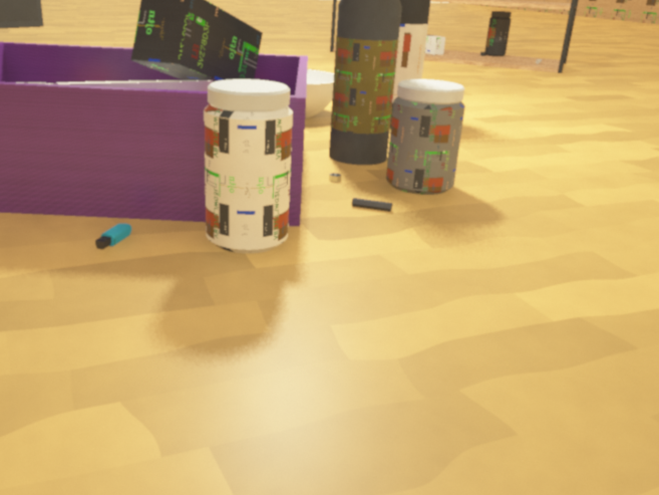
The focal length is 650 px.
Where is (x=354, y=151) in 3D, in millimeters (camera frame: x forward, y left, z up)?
(814, -31, 120)

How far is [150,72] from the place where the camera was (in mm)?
834

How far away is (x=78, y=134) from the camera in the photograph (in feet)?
1.88

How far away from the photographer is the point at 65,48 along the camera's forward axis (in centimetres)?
81.9

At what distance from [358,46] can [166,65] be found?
0.751 ft

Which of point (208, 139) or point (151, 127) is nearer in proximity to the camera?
point (208, 139)

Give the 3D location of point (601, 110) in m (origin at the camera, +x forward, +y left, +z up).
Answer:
(1.262, -0.514, 0.259)

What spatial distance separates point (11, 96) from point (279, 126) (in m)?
0.25

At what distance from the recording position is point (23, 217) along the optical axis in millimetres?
592

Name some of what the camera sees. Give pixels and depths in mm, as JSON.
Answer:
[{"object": "box", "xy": [194, 39], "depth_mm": 663}, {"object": "plug", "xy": [113, 236], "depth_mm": 539}, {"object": "jar", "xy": [425, 136], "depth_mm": 693}]

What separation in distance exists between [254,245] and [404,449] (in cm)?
25.1

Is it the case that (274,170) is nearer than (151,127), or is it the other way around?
(274,170)

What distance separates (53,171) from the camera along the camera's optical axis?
58.5 cm

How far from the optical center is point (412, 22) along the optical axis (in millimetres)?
965

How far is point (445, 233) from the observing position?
0.62m

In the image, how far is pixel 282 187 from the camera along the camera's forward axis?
537 millimetres

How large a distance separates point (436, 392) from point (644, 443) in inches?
4.33

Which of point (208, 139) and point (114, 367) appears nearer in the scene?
point (114, 367)
